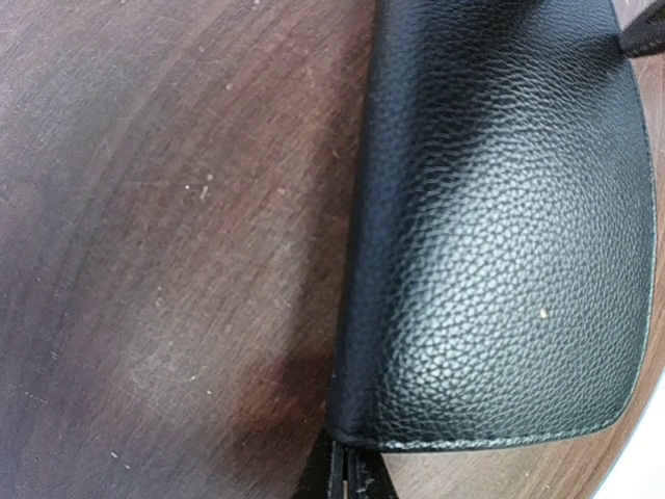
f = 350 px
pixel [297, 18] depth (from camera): 0.10 metres
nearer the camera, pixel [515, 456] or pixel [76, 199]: Pixel [76, 199]
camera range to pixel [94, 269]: 0.09 metres
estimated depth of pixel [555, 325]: 0.07 metres
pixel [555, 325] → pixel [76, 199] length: 0.14 metres
